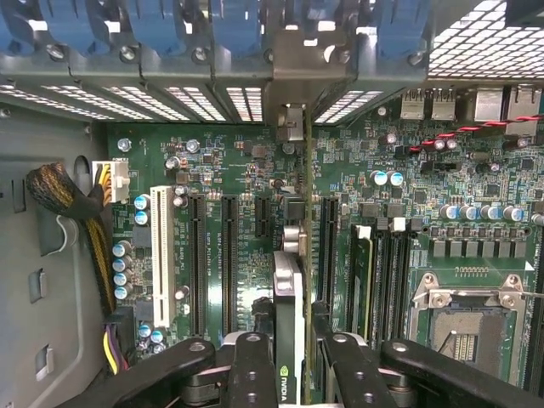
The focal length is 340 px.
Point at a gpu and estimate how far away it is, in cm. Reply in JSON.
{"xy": [290, 314], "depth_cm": 12.4}
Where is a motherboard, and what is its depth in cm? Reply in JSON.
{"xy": [425, 178], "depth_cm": 20.8}
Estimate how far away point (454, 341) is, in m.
0.220
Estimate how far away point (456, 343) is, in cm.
22.0
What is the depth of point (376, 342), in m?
0.219
